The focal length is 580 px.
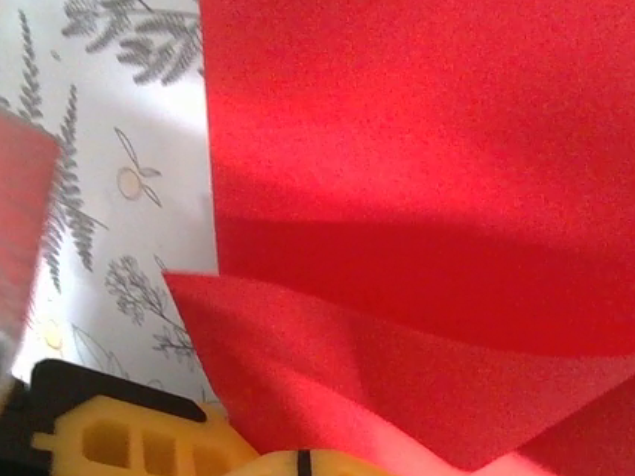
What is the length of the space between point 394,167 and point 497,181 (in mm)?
18

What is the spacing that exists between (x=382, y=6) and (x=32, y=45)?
0.347ft

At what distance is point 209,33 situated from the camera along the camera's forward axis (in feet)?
0.395

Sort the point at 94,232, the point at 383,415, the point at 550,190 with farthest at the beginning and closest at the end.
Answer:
1. the point at 94,232
2. the point at 383,415
3. the point at 550,190

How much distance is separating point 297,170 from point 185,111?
3.2 centimetres

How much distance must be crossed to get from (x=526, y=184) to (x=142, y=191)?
0.091 m

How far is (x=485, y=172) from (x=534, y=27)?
0.073ft

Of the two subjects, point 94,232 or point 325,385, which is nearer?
point 325,385

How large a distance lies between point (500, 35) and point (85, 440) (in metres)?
0.100

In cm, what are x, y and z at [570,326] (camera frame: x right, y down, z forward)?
(3.9, 1.4, 9.1)

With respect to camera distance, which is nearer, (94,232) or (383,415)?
(383,415)

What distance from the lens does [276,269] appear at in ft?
0.401

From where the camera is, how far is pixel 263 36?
113 millimetres

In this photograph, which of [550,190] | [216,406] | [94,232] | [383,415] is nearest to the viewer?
[550,190]

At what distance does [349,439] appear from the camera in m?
0.119

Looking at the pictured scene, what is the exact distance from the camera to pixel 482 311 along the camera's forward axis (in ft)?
0.324

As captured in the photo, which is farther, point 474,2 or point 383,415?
point 383,415

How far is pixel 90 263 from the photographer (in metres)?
0.160

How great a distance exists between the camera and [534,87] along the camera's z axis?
0.289 ft

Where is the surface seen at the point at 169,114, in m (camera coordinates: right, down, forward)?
(-0.034, -0.028, 0.132)

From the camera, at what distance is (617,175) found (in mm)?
84

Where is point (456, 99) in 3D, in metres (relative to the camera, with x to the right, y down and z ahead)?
(0.022, -0.022, 0.095)

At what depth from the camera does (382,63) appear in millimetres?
101
